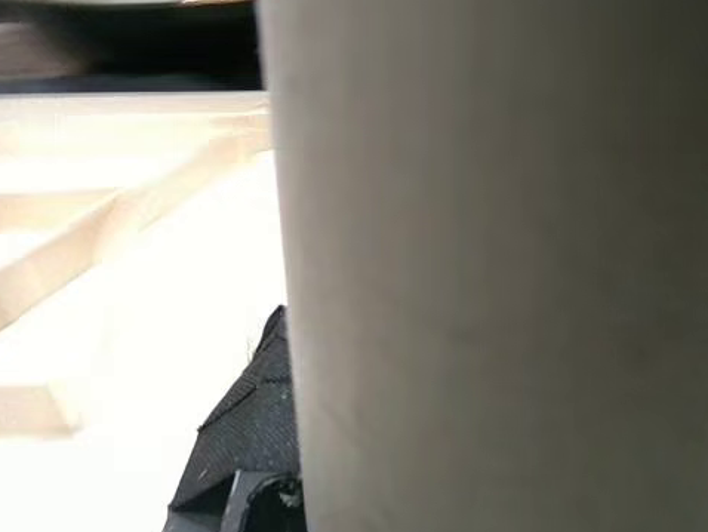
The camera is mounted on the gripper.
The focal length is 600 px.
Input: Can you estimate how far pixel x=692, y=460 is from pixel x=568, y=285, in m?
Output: about 0.023m
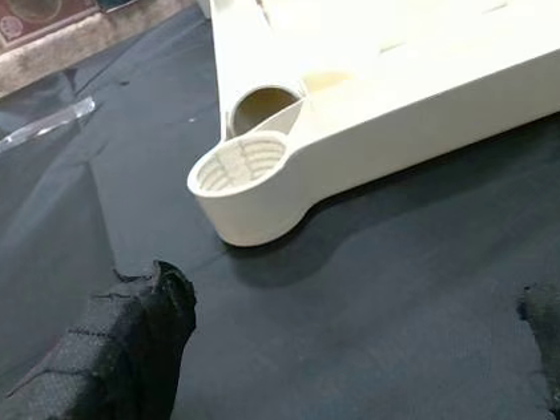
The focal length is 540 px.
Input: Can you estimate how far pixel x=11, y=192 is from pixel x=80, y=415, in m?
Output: about 0.420m
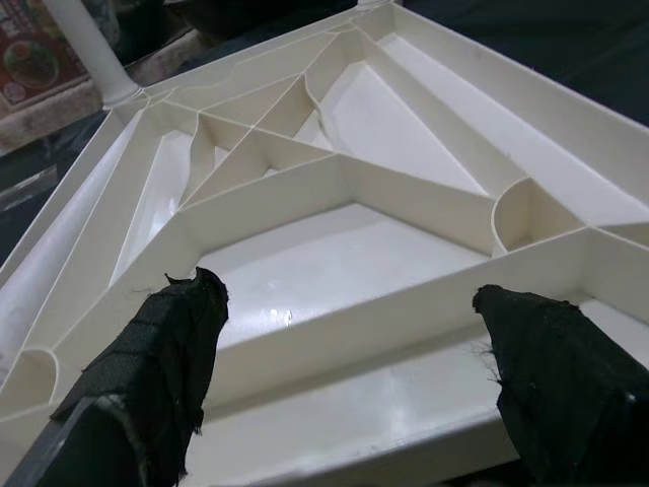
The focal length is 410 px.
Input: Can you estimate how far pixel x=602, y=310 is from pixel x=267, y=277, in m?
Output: about 0.136m
